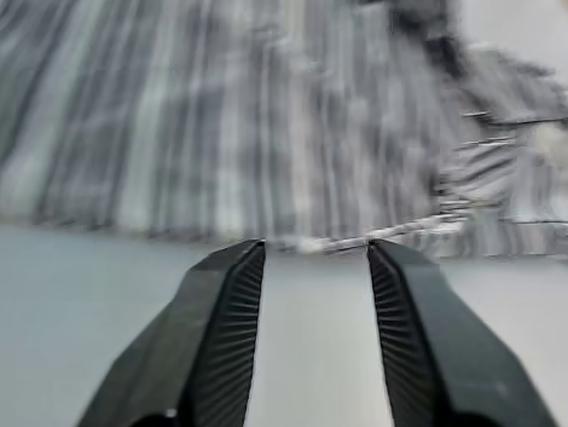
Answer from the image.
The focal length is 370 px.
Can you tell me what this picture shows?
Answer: A blurry view past two dark, ridged gripper fingers toward a crumpled piece of grey and white striped fabric lying on a pale, smooth surface.
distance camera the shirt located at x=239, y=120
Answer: approximately 7.8 inches
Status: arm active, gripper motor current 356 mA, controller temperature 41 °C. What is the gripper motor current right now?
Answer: 356 mA
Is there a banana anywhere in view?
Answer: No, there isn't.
